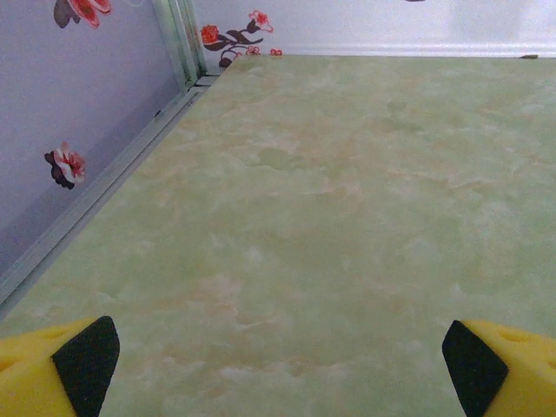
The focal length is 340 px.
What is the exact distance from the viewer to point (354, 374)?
0.517ft

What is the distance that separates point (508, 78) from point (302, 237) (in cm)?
28.5

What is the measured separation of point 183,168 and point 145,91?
189mm

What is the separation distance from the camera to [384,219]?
8.78 inches

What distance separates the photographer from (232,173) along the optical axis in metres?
0.274

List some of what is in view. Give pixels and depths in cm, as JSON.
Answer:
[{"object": "metal rail", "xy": [105, 186], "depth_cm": 30.8}]

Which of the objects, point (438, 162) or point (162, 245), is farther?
point (438, 162)

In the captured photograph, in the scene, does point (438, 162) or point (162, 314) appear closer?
point (162, 314)

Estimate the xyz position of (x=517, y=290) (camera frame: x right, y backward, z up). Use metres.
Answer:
(0.126, -0.178, -0.043)

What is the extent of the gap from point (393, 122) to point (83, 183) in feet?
1.013

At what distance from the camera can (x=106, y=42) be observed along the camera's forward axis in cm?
35.2

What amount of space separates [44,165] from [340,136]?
26.8 cm

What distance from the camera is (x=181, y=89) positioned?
0.465 m

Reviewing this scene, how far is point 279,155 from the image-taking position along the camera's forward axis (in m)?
0.285

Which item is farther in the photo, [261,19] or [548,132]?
[261,19]

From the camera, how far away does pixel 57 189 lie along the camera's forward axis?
0.321 meters

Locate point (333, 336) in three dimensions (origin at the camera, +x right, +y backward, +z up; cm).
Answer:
(2.8, -17.2, -6.5)

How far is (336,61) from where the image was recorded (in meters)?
0.408
